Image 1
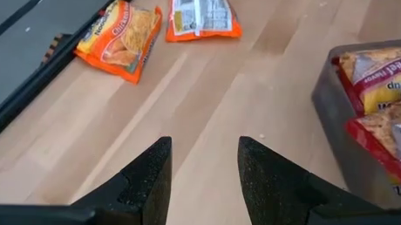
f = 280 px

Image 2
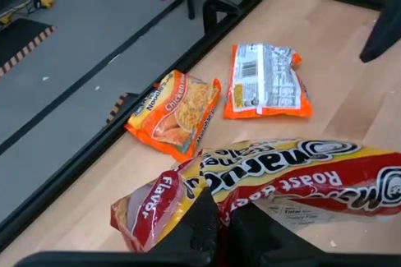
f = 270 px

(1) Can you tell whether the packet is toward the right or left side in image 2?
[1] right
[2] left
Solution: [1] right
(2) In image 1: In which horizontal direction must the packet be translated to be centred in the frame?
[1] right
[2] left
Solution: [1] right
